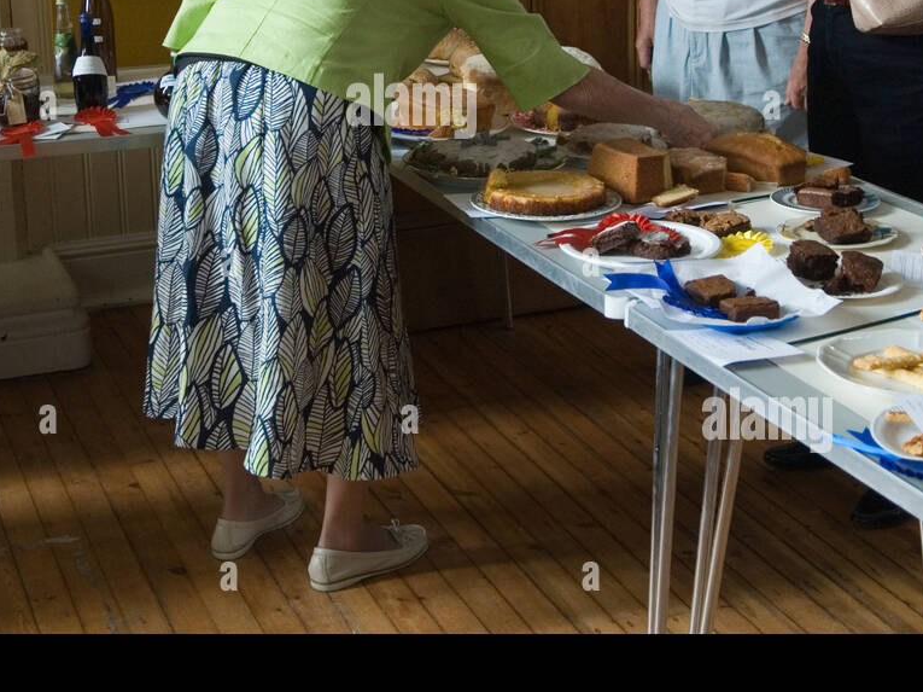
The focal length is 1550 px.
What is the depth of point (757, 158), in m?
2.79
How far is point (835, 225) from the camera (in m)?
2.41
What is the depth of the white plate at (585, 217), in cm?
267.3
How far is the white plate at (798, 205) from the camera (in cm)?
261.9
